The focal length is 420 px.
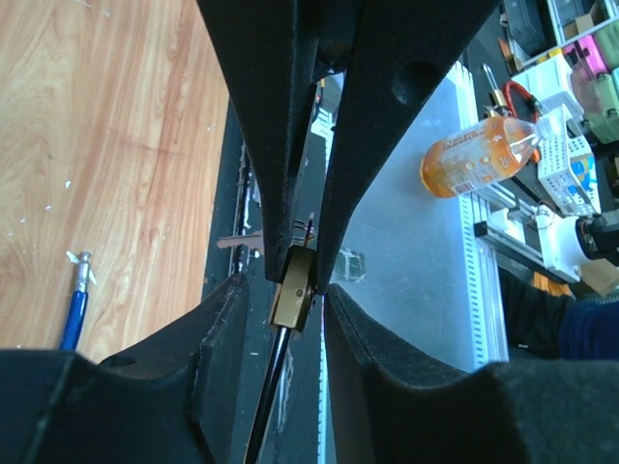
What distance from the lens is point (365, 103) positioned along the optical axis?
81 mm

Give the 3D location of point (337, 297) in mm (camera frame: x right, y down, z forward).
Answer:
(8, 19, 124)

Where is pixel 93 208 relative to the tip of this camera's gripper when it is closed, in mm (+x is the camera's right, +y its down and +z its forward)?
(-177, -40, 199)

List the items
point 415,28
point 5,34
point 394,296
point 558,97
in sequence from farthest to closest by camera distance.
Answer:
point 558,97 → point 394,296 → point 5,34 → point 415,28

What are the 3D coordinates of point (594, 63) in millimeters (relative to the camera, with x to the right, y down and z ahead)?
(2318, -1376, 3521)

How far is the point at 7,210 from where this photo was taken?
11.96 inches

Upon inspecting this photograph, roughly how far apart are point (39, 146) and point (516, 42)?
195.34 inches

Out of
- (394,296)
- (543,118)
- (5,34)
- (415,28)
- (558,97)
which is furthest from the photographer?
(558,97)

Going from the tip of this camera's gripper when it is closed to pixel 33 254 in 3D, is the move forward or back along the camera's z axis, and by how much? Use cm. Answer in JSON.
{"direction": "forward", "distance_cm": 16.0}

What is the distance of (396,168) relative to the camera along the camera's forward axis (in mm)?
686

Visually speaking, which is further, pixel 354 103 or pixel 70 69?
pixel 70 69

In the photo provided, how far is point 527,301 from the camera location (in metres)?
1.073

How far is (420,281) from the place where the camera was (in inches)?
25.57

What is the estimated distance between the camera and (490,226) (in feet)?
2.652

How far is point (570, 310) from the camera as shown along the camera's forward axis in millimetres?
1019

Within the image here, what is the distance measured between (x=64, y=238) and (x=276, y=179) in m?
0.297

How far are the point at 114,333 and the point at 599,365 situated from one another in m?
0.358

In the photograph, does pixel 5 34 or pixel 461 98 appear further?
pixel 461 98

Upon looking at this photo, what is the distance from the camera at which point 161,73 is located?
0.430m

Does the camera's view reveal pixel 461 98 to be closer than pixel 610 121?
Yes

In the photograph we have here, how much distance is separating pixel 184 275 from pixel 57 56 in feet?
0.744

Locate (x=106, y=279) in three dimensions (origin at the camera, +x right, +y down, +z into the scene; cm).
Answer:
(-17.0, 4.0, 34.0)

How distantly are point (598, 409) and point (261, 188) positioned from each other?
82 millimetres

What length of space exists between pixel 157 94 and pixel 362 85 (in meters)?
0.398

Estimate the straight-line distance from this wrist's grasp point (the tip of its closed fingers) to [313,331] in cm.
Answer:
34.2

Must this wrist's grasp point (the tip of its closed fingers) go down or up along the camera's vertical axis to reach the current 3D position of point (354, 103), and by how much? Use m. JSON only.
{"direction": "up", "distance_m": 0.045}

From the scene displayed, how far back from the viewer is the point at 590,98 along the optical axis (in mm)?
3524
